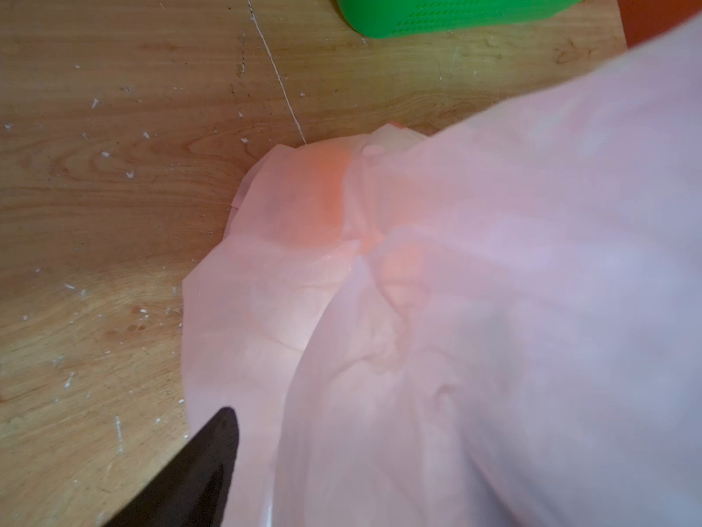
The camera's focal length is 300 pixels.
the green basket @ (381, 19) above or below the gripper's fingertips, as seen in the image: above
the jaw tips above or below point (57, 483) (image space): above
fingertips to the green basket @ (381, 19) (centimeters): 27.8
